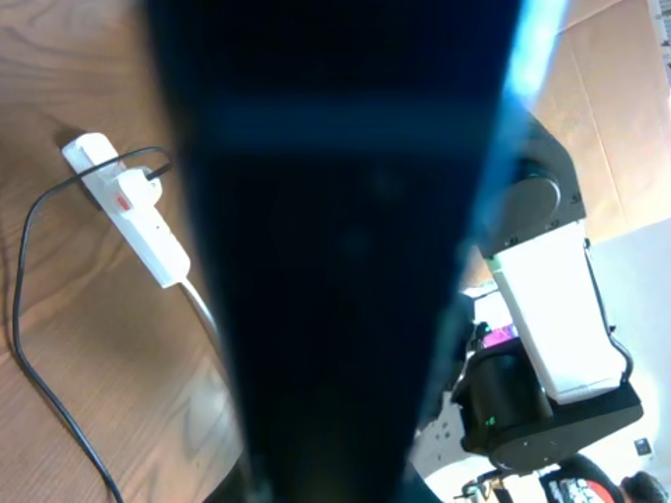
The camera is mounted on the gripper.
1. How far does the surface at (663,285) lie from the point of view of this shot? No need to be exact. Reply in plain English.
The scene depth at the surface at (663,285) is 358 cm.
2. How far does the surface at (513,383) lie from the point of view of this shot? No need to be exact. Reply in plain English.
The scene depth at the surface at (513,383) is 37 cm.
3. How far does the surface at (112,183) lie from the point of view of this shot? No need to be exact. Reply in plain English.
The scene depth at the surface at (112,183) is 51 cm.
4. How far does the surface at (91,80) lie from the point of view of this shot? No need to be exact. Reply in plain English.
The scene depth at the surface at (91,80) is 61 cm.
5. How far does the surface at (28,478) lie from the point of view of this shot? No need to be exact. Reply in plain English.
The scene depth at the surface at (28,478) is 34 cm.
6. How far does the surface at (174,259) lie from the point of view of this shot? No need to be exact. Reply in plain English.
The scene depth at the surface at (174,259) is 58 cm.
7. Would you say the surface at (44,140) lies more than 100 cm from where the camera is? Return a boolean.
false
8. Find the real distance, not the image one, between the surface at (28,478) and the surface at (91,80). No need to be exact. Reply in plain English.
Going straight from the surface at (28,478) to the surface at (91,80) covers 50 cm.
